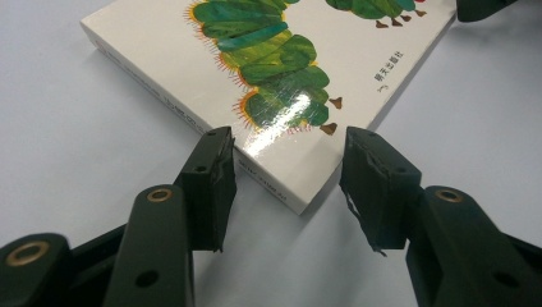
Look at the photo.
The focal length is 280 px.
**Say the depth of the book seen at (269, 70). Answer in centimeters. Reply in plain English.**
The depth at the book seen at (269, 70) is 11.7 centimeters.

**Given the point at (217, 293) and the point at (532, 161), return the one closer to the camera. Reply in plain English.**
Weighing the point at (217, 293) against the point at (532, 161) for camera distance, the nearer is the point at (217, 293).

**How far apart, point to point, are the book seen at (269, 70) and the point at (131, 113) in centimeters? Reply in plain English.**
The estimated distance from the point at (131, 113) to the book seen at (269, 70) is 6.4 centimeters.

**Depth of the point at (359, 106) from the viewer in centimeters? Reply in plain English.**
The picture puts the point at (359, 106) at a depth of 11.4 centimeters.

